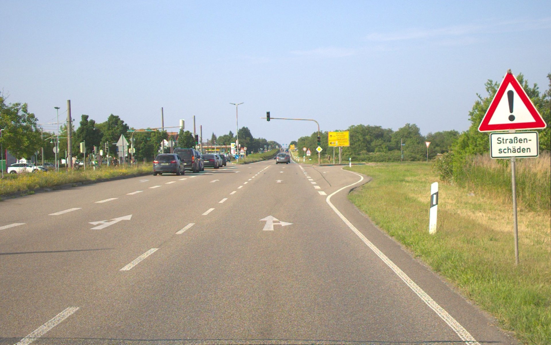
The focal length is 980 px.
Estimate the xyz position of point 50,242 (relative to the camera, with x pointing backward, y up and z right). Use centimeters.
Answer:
(-1622, -120, -369)

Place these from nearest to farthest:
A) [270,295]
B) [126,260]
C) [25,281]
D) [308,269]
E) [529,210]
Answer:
1. [270,295]
2. [25,281]
3. [308,269]
4. [126,260]
5. [529,210]

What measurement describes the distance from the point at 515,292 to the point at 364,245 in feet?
21.9

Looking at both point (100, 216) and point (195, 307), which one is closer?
point (195, 307)

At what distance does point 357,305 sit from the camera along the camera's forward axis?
9872mm

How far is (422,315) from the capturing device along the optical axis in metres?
9.12

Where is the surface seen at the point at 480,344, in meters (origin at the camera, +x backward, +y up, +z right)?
(-7.93, -1.41, 1.66)

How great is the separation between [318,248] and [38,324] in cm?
760

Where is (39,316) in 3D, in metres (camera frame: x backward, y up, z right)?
(-8.95, -1.33, -2.13)

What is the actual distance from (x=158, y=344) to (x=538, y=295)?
3691 millimetres

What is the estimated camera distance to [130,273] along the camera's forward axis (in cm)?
1212

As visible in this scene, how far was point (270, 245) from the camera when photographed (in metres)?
16.2

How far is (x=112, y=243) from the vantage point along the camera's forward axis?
16.3 m

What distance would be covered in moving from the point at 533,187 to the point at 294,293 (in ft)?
61.6

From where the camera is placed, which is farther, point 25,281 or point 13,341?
point 25,281

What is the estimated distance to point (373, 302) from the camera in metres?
9.94

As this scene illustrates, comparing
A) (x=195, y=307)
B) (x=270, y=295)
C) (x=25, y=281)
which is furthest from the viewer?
(x=25, y=281)

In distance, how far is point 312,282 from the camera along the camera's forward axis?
1153cm

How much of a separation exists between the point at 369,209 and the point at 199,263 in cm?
1342

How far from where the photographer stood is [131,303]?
32.4 ft

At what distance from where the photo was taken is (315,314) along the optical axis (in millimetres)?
9257

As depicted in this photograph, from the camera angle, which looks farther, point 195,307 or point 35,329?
point 195,307

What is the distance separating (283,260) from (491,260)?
9.57 feet
